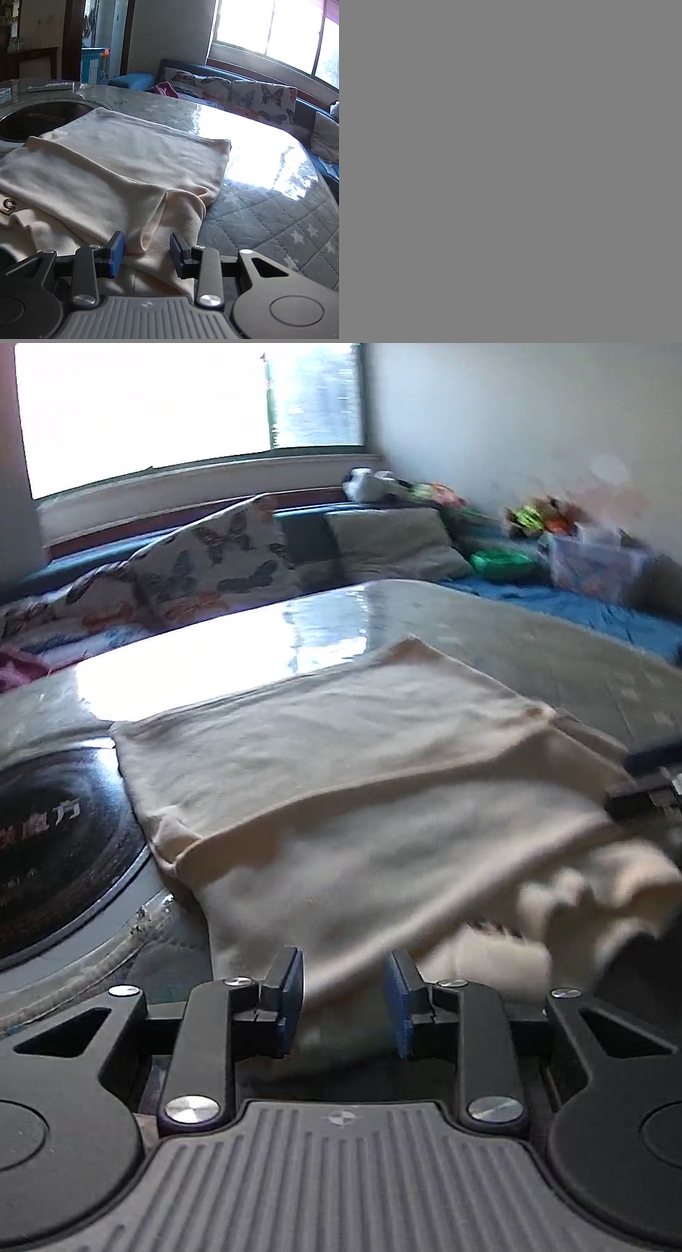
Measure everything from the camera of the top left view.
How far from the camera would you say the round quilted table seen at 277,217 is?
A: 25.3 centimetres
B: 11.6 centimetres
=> A: 25.3 centimetres
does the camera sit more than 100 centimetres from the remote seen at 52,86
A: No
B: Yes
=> A: No
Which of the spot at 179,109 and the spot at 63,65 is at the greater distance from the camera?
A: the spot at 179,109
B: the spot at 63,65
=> B: the spot at 63,65
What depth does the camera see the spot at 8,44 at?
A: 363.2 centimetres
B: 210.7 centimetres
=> B: 210.7 centimetres
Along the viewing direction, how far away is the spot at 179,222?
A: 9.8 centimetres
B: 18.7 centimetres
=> B: 18.7 centimetres
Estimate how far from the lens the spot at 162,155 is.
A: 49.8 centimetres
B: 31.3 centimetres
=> B: 31.3 centimetres
